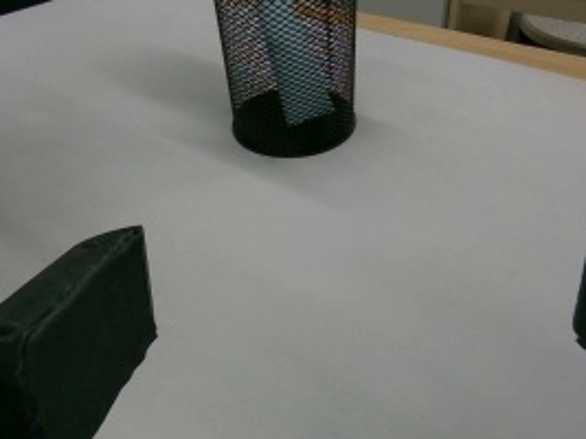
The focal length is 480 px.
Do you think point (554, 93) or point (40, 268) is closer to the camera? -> point (40, 268)
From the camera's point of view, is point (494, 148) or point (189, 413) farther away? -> point (494, 148)
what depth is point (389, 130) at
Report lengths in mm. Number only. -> 311
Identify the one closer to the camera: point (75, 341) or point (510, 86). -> point (75, 341)
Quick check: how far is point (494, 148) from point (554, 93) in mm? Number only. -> 93
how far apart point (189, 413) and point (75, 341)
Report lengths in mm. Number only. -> 121
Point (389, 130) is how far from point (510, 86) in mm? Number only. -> 112
